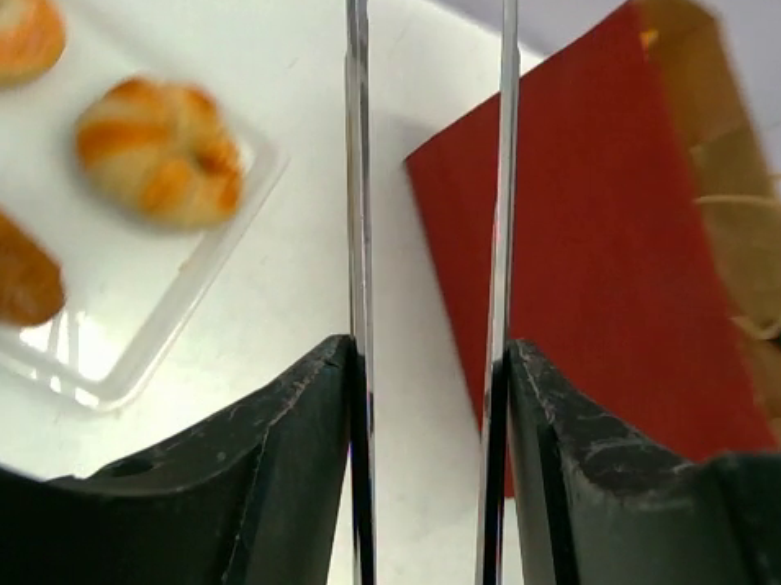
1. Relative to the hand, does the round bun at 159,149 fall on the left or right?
Left
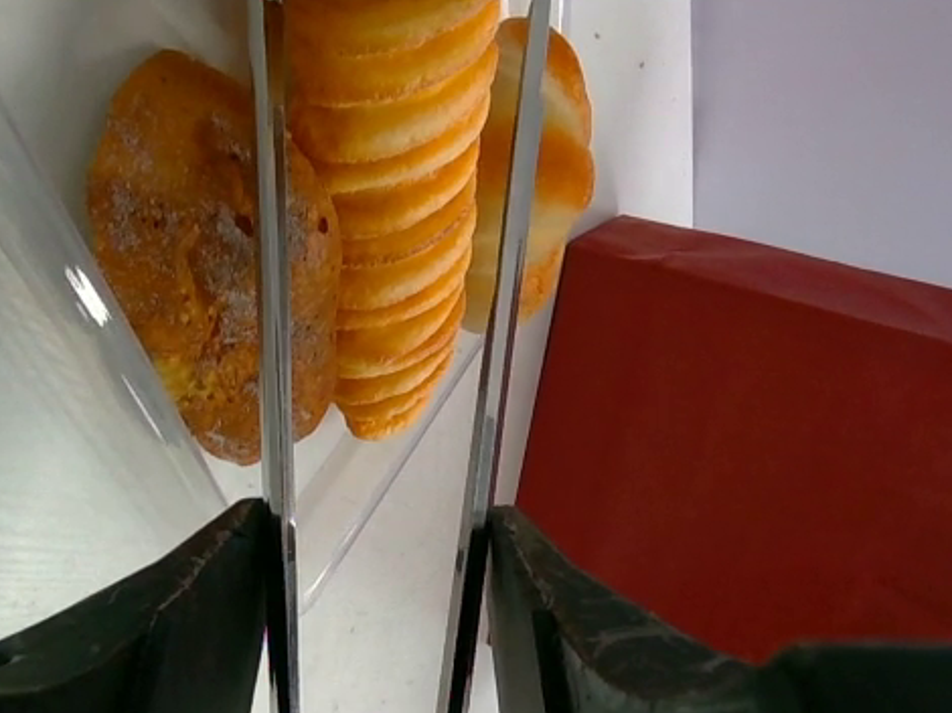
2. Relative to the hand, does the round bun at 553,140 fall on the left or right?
Right
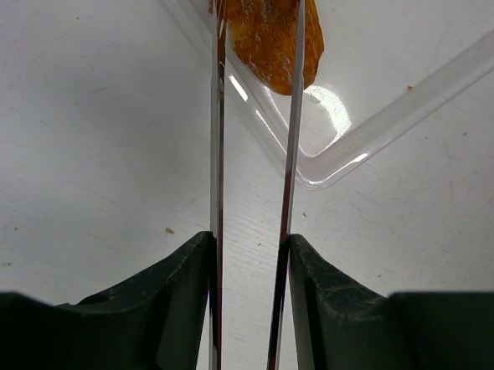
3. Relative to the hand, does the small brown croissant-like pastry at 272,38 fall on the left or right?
Right
